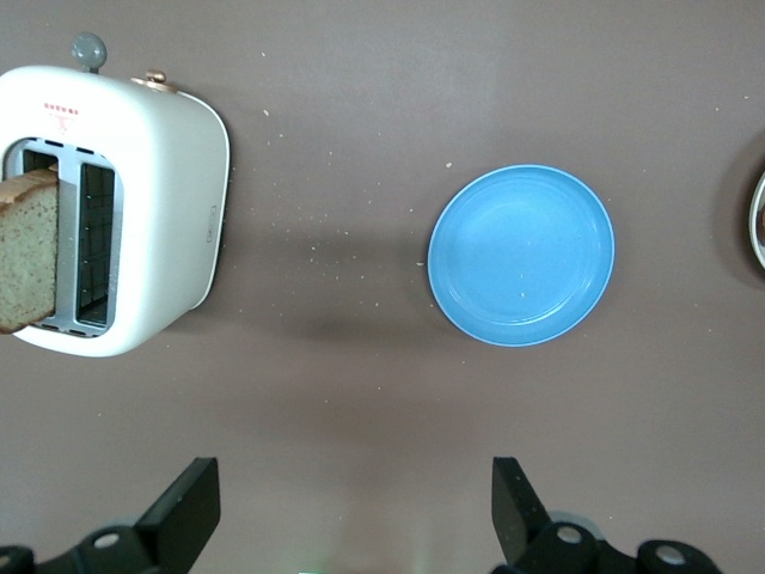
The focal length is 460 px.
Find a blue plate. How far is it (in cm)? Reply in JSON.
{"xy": [520, 254], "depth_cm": 51.0}
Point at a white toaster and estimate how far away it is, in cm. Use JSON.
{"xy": [155, 179], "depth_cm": 34.5}
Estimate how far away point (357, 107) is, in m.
0.47
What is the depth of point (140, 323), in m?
0.38
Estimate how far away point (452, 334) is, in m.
0.55
